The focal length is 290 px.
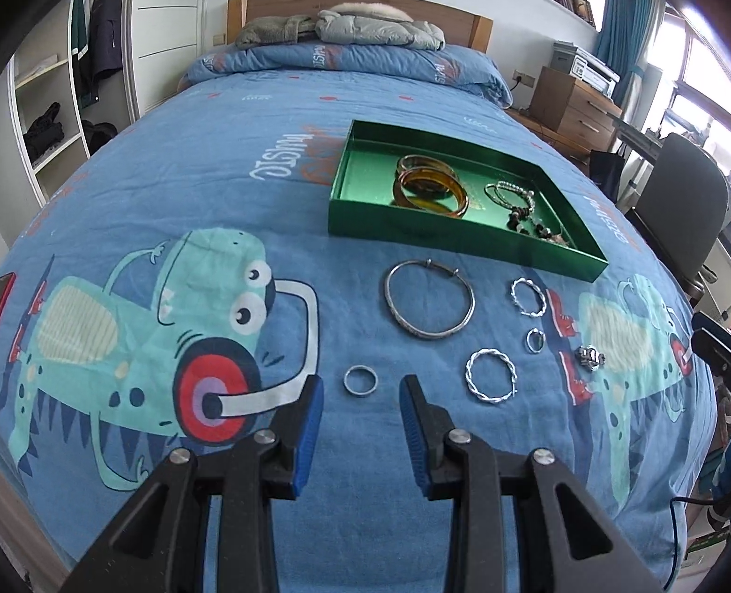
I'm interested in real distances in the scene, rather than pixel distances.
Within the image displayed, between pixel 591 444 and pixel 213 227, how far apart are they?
0.374 m

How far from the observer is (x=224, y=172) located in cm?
29.0

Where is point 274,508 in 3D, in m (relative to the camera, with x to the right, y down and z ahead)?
(-0.049, 0.115, 0.119)

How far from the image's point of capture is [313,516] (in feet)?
0.393

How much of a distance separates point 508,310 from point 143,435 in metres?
0.282

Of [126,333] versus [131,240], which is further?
[131,240]

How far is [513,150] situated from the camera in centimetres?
51.6

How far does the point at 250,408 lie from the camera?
0.498 ft

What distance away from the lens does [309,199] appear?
0.266 metres

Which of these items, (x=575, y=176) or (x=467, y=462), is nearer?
(x=467, y=462)

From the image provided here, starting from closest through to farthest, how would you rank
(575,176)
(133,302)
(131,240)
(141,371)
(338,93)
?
(141,371)
(133,302)
(131,240)
(575,176)
(338,93)

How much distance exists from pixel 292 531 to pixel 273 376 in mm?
96

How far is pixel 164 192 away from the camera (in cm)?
26.6

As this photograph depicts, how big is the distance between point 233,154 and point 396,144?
0.226m

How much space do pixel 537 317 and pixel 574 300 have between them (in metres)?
0.067

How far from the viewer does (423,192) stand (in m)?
0.297

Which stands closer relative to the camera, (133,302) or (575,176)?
(133,302)

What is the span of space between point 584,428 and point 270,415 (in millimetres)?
228

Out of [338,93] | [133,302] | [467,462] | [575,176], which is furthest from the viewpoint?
[338,93]

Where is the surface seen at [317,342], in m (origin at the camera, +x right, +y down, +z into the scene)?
(-0.031, 0.030, 0.184)

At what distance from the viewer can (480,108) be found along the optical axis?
83.3 centimetres

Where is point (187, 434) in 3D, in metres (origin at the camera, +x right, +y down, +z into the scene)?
(-0.107, 0.082, 0.134)

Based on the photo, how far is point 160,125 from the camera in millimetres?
453
